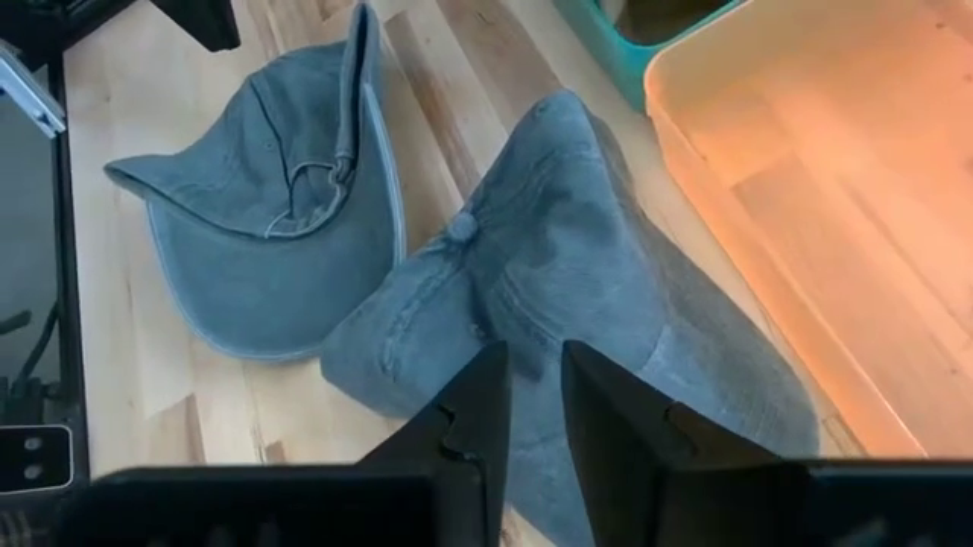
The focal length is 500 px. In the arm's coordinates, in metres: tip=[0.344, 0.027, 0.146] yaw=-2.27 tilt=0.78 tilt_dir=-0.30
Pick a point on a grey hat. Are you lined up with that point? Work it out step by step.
Grey hat: pixel (549, 268)
Going straight down, the gripper lands at: (623, 410)
Error right in the picture ≈ -0.015 m
Error up in the picture ≈ 0.050 m
Picture right, in the arm's axes = (cos(yaw), sin(yaw)) = (cos(-2.27), sin(-2.27)) = (-0.644, -0.765)
Picture up, in the arm's axes = (-sin(yaw), cos(yaw)) = (0.765, -0.644)
Move = error right * picture right + error up * picture up = -0.015 * (-0.644, -0.765) + 0.050 * (0.765, -0.644) = (0.048, -0.021) m
Target = tip + move = (0.344, 0.027) + (0.048, -0.021) = (0.392, 0.006) m
Distance to move = sqrt(0.048^2 + (-0.021)^2) = 0.052 m
Lined up (within 0.02 m)? 0.052 >= 0.02, so no
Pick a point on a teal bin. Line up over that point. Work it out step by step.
Teal bin: pixel (624, 58)
Going straight down, the gripper lands at: (623, 410)
Error right in the picture ≈ 0.021 m
Error up in the picture ≈ 0.158 m
Picture right, in the arm's axes = (cos(yaw), sin(yaw)) = (cos(-2.27), sin(-2.27)) = (-0.644, -0.765)
Picture up, in the arm's axes = (-sin(yaw), cos(yaw)) = (0.765, -0.644)
Move = error right * picture right + error up * picture up = 0.021 * (-0.644, -0.765) + 0.158 * (0.765, -0.644) = (0.107, -0.118) m
Target = tip + move = (0.344, 0.027) + (0.107, -0.118) = (0.451, -0.091) m
Distance to move = sqrt(0.107^2 + (-0.118)^2) = 0.159 m
Already lined up (within 0.02 m)? 0.159 >= 0.02, so no
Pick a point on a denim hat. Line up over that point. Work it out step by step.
Denim hat: pixel (275, 199)
Going straight down, the gripper lands at: (623, 410)
Error right in the picture ≈ -0.210 m
Error up in the picture ≈ 0.140 m
Picture right, in the arm's axes = (cos(yaw), sin(yaw)) = (cos(-2.27), sin(-2.27)) = (-0.644, -0.765)
Picture up, in the arm's axes = (-sin(yaw), cos(yaw)) = (0.765, -0.644)
Move = error right * picture right + error up * picture up = -0.210 * (-0.644, -0.765) + 0.140 * (0.765, -0.644) = (0.242, 0.070) m
Target = tip + move = (0.344, 0.027) + (0.242, 0.070) = (0.586, 0.097) m
Distance to move = sqrt(0.242^2 + 0.070^2) = 0.252 m
Already lined up (within 0.02 m)? 0.252 >= 0.02, so no
